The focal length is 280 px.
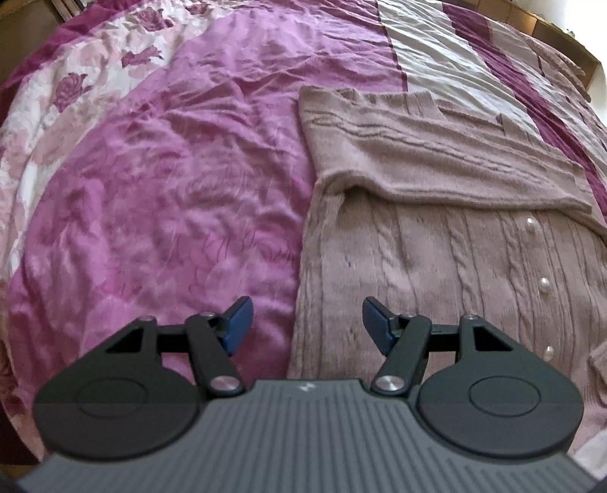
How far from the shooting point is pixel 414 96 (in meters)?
0.346

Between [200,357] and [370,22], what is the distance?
31.02 inches

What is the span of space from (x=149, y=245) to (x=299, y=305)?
128mm

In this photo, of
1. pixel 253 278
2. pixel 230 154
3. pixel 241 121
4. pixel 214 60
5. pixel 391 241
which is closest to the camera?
pixel 253 278

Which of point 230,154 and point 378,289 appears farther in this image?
point 230,154

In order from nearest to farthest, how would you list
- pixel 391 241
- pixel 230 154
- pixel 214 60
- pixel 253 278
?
pixel 253 278 < pixel 391 241 < pixel 230 154 < pixel 214 60

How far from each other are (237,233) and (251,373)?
0.103 metres

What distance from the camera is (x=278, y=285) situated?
18.5 centimetres

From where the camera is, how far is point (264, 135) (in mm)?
271

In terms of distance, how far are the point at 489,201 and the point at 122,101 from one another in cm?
47.4

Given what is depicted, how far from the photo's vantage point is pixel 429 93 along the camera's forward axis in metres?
0.349

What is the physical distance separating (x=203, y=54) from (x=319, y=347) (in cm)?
49.4

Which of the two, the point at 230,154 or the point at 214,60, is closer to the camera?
the point at 230,154

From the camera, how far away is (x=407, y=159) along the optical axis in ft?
0.862

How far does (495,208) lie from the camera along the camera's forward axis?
0.242 meters

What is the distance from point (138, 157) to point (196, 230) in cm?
12.3

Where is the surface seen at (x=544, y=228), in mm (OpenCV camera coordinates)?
(268, -5, 236)

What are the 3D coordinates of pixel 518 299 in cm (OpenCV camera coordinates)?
(19.0, 6.0, 19.6)

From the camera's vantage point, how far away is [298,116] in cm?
29.7

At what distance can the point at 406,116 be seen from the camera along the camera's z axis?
0.979 feet

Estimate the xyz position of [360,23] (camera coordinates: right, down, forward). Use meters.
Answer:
(0.138, -0.543, 0.573)

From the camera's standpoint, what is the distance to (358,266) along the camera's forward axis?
0.198 metres

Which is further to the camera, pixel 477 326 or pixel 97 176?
pixel 97 176
